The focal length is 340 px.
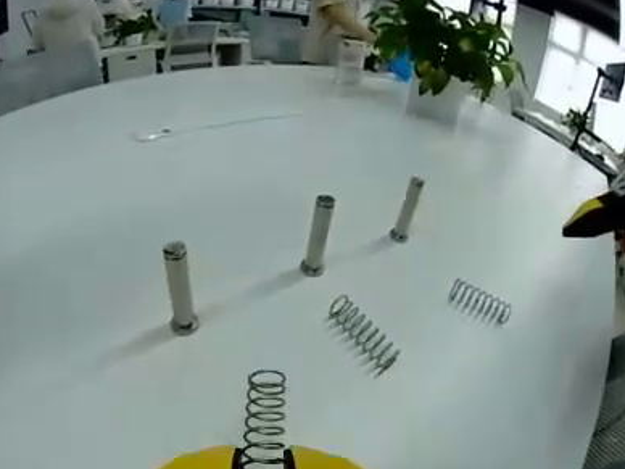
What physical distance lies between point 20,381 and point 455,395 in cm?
26.2

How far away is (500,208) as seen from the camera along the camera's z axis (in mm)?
418

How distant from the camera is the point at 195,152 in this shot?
1.311 ft

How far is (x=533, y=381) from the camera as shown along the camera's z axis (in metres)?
0.193

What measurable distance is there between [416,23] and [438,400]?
2.590ft

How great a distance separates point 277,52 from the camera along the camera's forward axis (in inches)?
92.35

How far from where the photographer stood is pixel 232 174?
355 mm

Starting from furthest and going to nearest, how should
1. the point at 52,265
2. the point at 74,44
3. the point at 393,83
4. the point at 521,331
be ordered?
the point at 393,83
the point at 74,44
the point at 521,331
the point at 52,265

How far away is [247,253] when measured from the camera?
25.1 cm

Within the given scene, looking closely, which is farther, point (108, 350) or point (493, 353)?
point (493, 353)

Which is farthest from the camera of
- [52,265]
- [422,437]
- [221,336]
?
[52,265]

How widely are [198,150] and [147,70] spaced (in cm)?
270.0

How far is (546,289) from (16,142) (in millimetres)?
812

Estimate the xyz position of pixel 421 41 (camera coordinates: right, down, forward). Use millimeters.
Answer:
(262, -458, 677)

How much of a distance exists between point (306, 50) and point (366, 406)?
66.06 inches

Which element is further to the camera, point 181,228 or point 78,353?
point 181,228

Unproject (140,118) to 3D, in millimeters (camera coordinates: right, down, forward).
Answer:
(-282, -211, 508)

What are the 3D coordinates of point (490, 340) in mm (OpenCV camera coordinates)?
(134, 71, 218)

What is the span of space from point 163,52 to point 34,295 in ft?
10.060

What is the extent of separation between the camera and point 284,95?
2.355ft

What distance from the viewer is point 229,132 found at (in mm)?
470

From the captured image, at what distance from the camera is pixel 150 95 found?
2.147 feet
